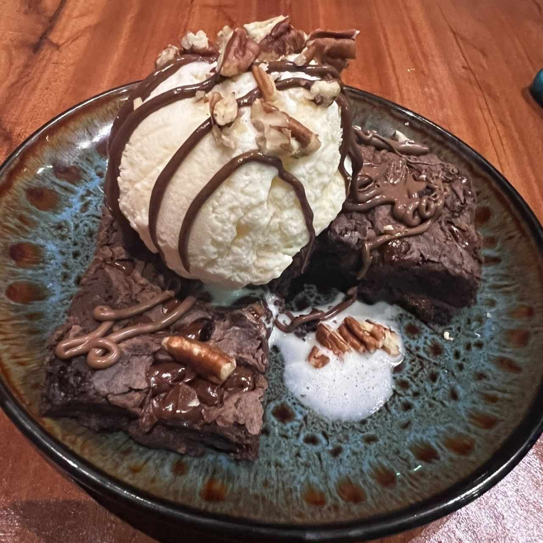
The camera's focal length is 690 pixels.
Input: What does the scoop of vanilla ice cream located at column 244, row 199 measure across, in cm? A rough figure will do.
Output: About 7 cm.
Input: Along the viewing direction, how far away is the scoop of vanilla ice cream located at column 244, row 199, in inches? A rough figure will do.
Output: About 8 in.
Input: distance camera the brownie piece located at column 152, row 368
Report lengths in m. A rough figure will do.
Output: About 0.20 m.
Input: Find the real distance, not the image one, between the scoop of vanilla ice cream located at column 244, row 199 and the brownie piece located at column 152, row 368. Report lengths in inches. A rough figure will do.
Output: About 2 in.
